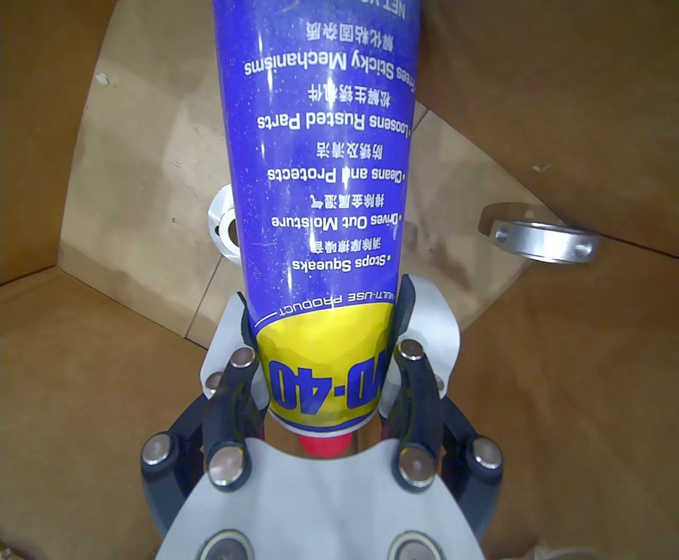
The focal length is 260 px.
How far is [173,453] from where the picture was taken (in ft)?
0.215

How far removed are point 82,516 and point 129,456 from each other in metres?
0.033

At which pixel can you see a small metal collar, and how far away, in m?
(225, 224), 0.154 m

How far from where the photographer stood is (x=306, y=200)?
7.1cm

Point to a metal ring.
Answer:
[541, 237]

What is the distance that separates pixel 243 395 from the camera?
0.077 metres

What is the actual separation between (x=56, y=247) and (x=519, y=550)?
0.323 metres

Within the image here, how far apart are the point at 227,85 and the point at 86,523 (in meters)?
0.187

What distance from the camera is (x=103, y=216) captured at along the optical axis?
6.64 inches

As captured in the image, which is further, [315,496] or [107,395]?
[107,395]

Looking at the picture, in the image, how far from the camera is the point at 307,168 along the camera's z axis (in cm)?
6.8

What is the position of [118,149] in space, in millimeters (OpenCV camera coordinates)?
(-134, -81, 152)

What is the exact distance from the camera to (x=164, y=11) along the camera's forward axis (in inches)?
4.80

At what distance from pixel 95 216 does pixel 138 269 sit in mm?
45

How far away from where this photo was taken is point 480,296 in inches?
7.06

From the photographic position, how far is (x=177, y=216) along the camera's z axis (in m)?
0.168

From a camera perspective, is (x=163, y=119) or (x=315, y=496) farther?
(x=163, y=119)

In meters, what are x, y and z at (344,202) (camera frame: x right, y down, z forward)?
(0.003, -0.021, 0.072)

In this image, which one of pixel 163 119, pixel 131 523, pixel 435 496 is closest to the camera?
pixel 435 496
